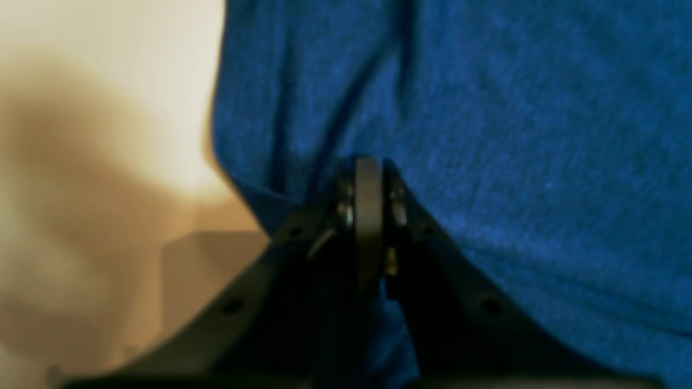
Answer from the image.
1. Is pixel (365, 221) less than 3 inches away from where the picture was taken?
no
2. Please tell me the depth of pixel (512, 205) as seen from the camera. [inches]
The depth is 4.8 inches.
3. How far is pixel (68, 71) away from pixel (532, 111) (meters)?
The distance is about 0.171 meters.
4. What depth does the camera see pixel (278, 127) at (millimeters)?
About 124 millimeters from the camera.
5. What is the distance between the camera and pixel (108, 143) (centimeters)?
Estimated at 12.4 centimeters.
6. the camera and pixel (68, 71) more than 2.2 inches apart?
yes
